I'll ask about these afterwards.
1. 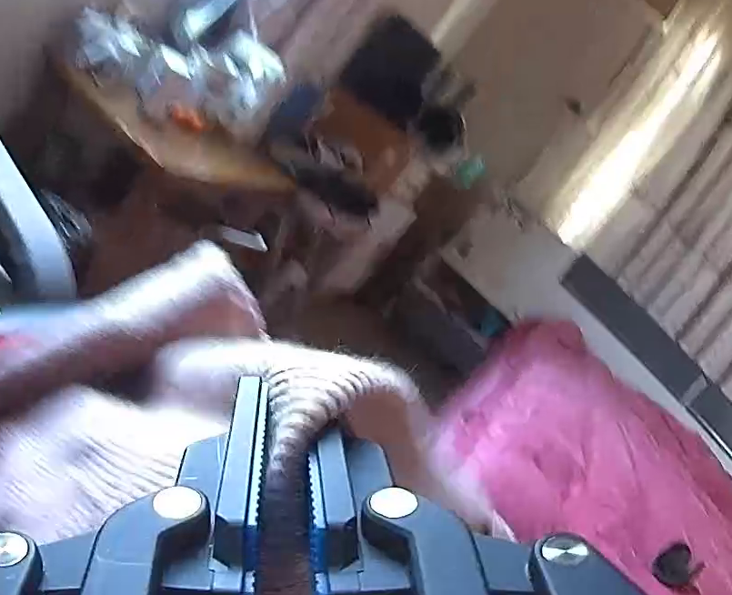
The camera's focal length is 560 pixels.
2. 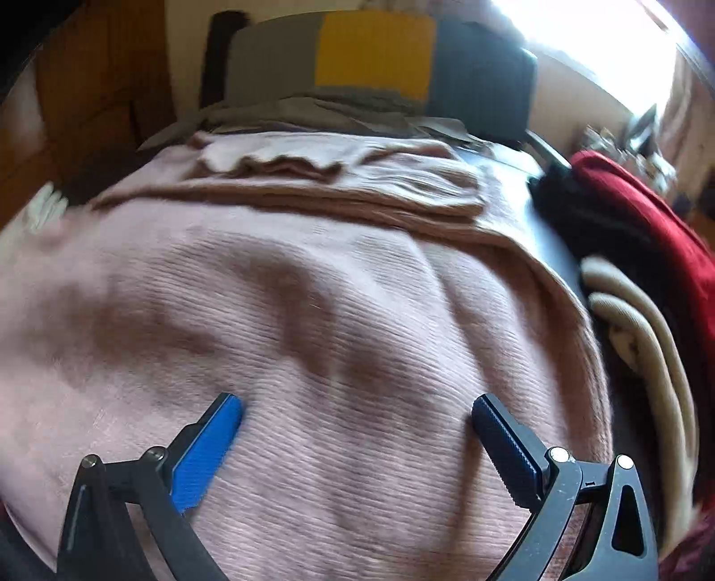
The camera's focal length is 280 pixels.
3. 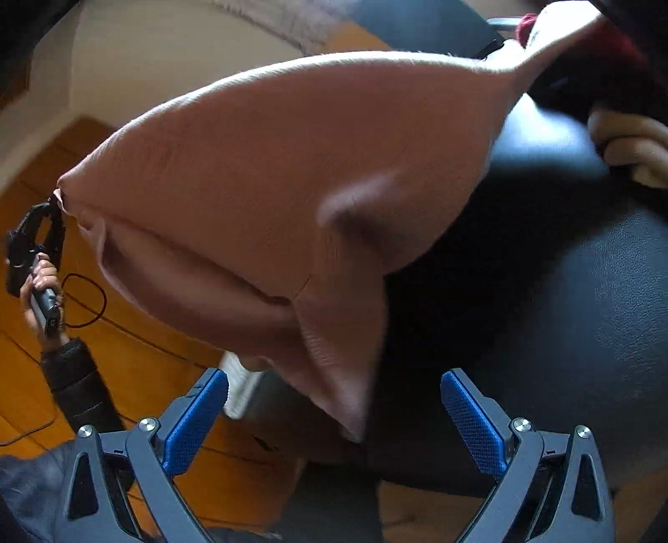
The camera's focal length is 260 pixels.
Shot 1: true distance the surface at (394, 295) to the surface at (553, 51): 1.4 m
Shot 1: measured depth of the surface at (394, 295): 2.6 m
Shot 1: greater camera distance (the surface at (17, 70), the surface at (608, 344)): the surface at (608, 344)
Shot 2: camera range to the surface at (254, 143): 0.2 m
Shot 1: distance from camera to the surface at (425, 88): 2.2 m
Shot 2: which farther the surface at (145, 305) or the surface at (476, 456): the surface at (145, 305)
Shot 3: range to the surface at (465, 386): 0.1 m
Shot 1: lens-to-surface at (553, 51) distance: 2.4 m
